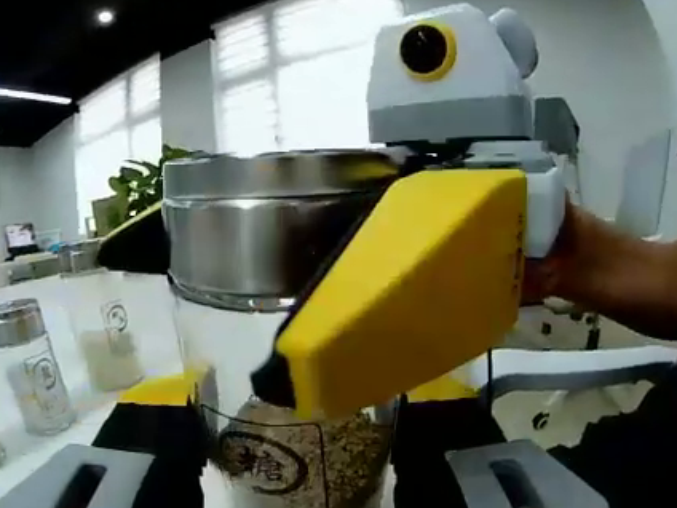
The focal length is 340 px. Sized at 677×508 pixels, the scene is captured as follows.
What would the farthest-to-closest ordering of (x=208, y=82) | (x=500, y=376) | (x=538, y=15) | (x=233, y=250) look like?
(x=208, y=82) > (x=538, y=15) > (x=500, y=376) > (x=233, y=250)

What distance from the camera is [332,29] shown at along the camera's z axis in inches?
85.14

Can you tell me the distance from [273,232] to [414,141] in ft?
0.330

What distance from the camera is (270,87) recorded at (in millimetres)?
2371

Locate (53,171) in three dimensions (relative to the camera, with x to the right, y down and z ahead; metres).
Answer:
(-3.892, -1.060, 3.284)

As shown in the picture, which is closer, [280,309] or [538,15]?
[280,309]

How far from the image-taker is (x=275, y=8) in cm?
222.7

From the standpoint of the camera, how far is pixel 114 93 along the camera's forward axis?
282.5 cm

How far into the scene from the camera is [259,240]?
6.1 cm

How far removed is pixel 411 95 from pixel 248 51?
9.363ft

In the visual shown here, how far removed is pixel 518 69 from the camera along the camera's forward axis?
0.115m

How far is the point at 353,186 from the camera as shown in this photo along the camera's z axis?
6.2 cm

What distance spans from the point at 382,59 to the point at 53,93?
14.280 ft

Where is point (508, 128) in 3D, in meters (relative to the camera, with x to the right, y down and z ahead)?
(0.068, -0.047, 0.113)

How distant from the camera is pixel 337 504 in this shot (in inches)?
3.18

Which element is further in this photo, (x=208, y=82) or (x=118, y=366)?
(x=208, y=82)

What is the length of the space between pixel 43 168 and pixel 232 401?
544.8cm
